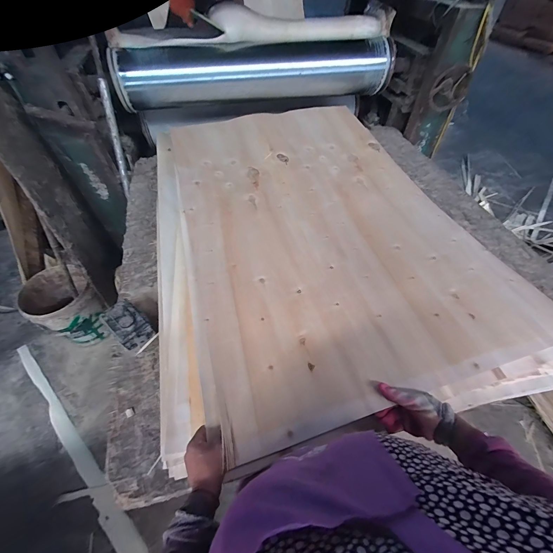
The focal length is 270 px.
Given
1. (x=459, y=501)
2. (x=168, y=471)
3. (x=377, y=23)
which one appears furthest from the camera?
(x=377, y=23)

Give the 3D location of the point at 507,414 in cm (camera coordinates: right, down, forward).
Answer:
(113.2, 67.9, 131.1)

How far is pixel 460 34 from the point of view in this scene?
1009 millimetres

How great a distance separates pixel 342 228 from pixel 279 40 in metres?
0.909

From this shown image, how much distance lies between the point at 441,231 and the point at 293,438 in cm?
74.2

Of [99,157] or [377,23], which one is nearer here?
[99,157]

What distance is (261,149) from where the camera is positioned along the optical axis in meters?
1.076

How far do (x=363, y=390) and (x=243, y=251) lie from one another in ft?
1.511

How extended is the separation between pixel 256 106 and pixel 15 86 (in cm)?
95.1

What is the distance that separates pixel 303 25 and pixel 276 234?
960mm

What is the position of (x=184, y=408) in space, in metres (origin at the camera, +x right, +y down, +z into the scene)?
(-0.186, 0.268, 0.541)

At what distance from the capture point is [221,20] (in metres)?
1.017

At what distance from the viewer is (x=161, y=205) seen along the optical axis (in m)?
0.876

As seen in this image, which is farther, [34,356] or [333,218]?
[34,356]

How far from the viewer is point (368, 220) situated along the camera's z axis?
84.7cm

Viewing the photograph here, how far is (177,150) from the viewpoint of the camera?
1.046 m

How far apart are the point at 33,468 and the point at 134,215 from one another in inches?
47.34

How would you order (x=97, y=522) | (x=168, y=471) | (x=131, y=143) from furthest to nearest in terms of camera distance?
(x=131, y=143) > (x=97, y=522) > (x=168, y=471)

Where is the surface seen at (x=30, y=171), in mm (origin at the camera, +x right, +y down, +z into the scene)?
(-844, -360, 916)

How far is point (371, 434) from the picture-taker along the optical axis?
1.019ft

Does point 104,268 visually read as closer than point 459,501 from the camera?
No

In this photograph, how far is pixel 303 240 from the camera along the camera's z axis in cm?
79.4

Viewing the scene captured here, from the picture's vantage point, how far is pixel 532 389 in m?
0.583
